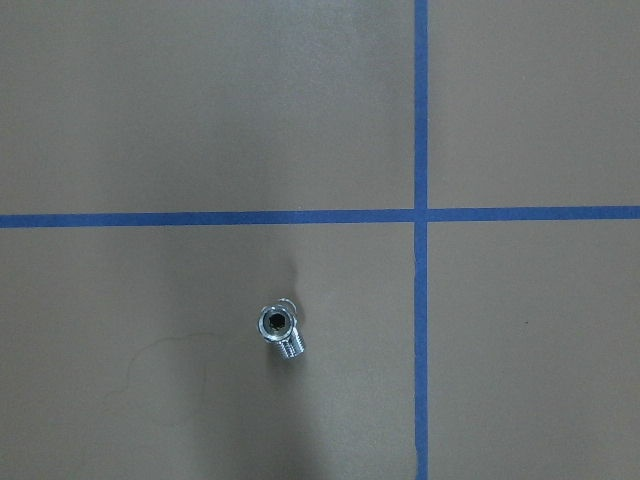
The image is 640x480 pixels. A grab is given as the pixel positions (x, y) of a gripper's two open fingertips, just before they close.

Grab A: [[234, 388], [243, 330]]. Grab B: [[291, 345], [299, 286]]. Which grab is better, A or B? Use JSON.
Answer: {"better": "B", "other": "misses"}

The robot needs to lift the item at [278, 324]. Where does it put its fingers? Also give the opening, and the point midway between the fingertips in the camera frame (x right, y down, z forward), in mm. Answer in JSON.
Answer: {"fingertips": [[249, 311], [312, 316]], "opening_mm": 45, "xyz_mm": [-28, 54, 331]}

